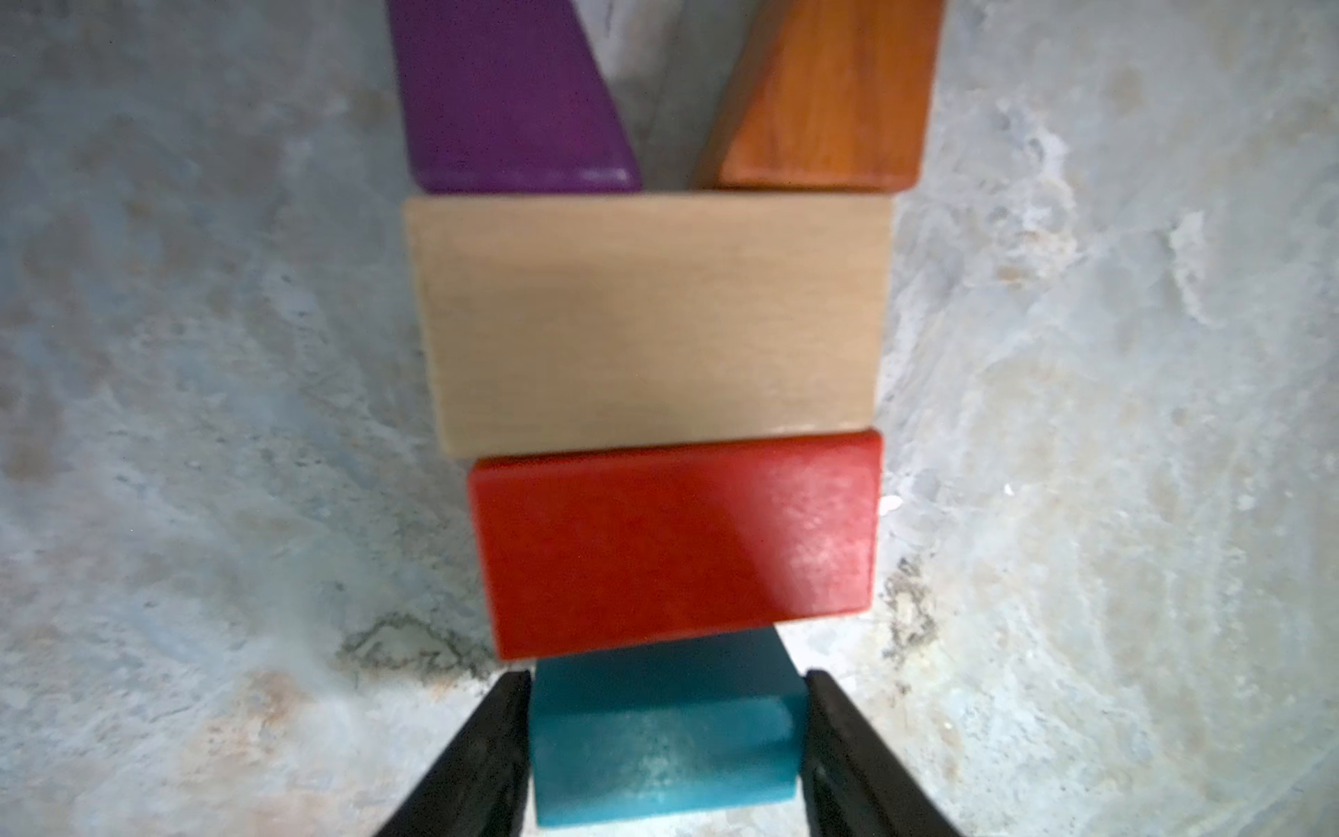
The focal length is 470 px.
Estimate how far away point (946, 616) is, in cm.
11.5
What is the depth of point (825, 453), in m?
0.067
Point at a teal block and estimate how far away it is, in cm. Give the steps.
Pixel: (657, 739)
Edges: (529, 744), (807, 711)
Span in the image = √((807 - 529)² + (744 - 711)²) = 280 px
Physical span ≈ 4.6 cm
Depth = focal length · physical span / span in the image = 470 · 4.6 / 280 = 7.7 cm
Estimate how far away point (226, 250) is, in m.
0.076
